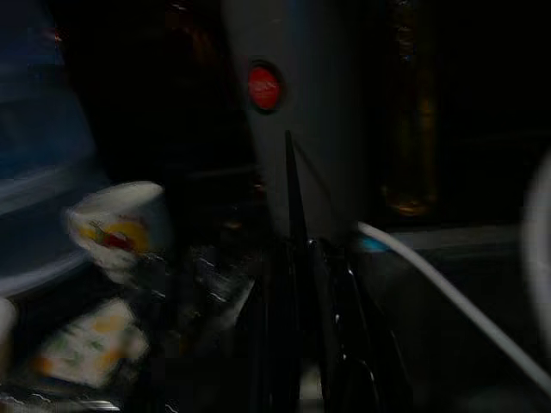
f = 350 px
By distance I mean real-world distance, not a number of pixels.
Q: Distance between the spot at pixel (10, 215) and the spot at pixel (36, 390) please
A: about 0.222 m
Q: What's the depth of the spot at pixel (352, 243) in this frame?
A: about 0.382 m
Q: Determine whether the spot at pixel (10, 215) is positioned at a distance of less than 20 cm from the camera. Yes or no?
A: no
